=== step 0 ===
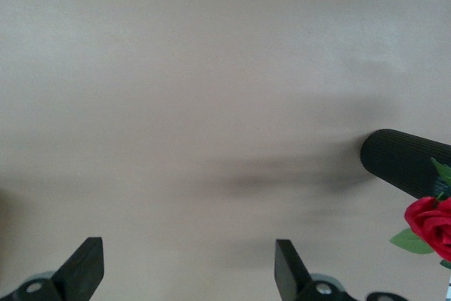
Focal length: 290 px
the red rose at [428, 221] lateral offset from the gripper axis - Right 19 centimetres.
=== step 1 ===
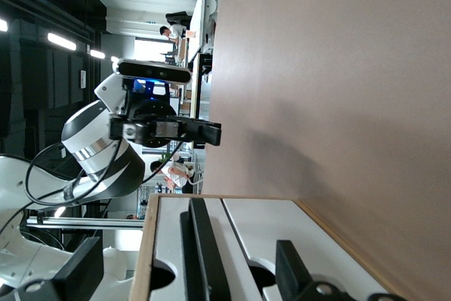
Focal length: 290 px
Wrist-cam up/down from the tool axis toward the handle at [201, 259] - Down.
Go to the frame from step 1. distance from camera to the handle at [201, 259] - 19 centimetres.
